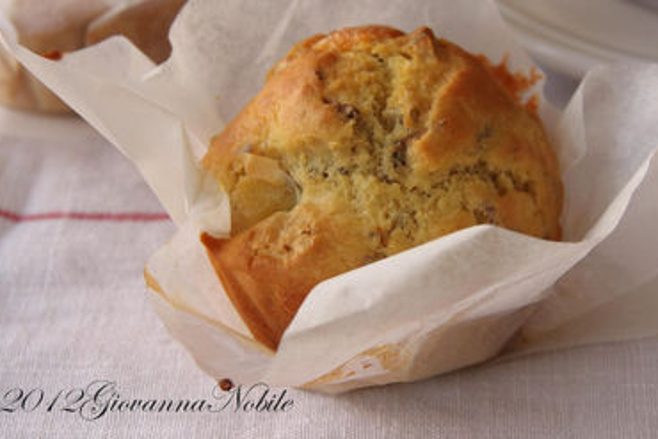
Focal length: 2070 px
The image puts the golden brown muffin @ (370, 164) at a depth of 408 millimeters.
The longest measurement of the golden brown muffin @ (370, 164) is around 69 millimeters.
